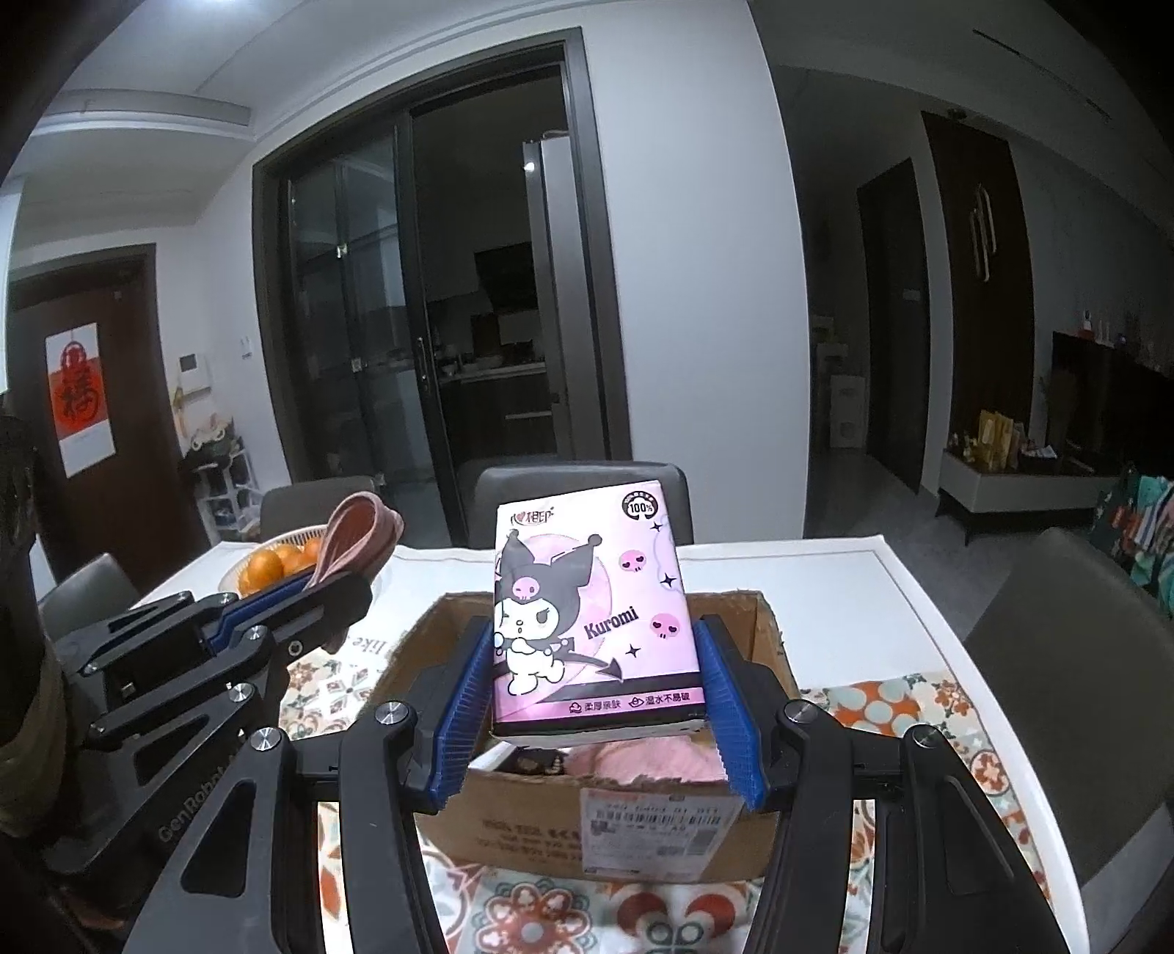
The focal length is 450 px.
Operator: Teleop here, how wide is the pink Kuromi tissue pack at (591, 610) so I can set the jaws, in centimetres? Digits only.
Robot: 5.0
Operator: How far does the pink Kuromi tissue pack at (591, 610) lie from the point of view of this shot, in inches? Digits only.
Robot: 4.4
